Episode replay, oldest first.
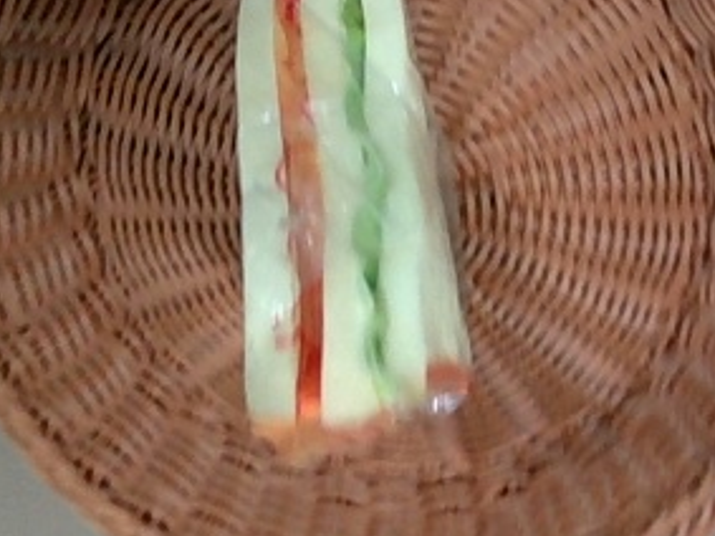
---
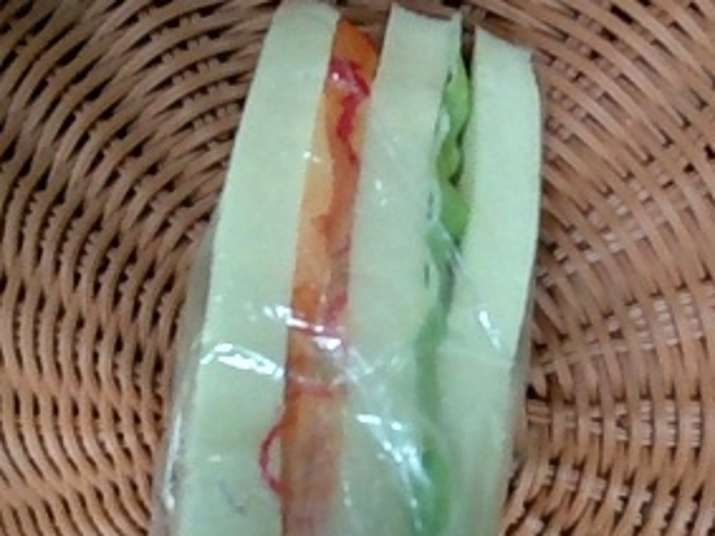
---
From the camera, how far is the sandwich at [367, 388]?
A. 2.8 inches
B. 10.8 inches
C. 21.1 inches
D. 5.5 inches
D
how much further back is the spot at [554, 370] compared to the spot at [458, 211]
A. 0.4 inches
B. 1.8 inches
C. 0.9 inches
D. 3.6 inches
B
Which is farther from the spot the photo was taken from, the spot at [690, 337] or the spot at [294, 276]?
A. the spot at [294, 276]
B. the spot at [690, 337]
B
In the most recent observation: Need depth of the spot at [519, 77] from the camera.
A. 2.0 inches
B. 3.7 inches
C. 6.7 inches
C
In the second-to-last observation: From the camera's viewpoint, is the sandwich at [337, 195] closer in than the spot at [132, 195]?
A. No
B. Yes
B
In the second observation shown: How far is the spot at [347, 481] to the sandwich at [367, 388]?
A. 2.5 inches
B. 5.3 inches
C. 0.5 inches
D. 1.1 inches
C
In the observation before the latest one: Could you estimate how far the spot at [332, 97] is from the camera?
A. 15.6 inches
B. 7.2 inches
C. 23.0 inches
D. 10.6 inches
D
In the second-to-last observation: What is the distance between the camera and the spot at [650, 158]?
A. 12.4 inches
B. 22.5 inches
A
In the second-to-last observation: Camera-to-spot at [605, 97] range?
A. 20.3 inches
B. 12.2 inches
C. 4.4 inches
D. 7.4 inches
B
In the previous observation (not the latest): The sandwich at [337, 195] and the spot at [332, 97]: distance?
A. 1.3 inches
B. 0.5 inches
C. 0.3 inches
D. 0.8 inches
A
